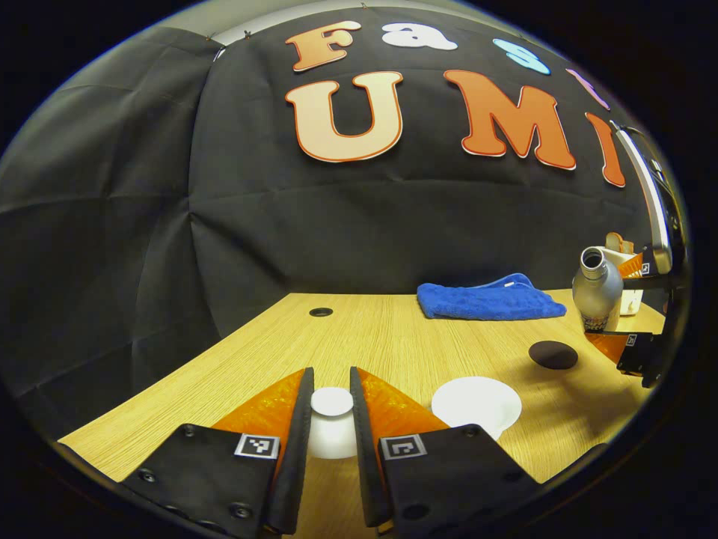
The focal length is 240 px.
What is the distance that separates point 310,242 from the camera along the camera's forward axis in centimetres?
63.5

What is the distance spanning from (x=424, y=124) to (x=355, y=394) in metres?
0.635

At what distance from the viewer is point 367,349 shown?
38.1 centimetres

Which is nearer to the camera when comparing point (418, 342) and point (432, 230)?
point (418, 342)

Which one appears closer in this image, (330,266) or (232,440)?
(232,440)

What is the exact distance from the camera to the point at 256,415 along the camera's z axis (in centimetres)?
8.0

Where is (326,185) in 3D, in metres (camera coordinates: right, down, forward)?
(-0.078, -0.245, 0.575)

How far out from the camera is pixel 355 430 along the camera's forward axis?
3.24 inches

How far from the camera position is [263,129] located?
0.534m

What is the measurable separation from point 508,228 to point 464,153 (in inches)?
9.51

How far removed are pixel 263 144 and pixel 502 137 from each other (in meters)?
0.642

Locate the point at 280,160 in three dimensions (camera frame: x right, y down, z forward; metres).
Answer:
(-0.202, -0.338, 0.562)

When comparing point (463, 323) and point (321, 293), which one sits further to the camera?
point (321, 293)

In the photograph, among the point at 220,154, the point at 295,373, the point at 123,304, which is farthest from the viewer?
the point at 220,154

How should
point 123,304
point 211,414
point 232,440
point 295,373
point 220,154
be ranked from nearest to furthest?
point 232,440, point 295,373, point 211,414, point 123,304, point 220,154

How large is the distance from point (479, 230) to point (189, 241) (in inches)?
31.42

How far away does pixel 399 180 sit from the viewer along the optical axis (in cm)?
54.9

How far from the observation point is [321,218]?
0.607 metres

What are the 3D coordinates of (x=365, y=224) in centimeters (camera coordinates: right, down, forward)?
(1.8, -12.9, 60.3)

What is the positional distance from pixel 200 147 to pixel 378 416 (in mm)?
805

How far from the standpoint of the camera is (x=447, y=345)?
1.233 feet

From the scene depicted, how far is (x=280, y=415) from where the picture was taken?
0.272ft

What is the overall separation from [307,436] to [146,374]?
591 millimetres
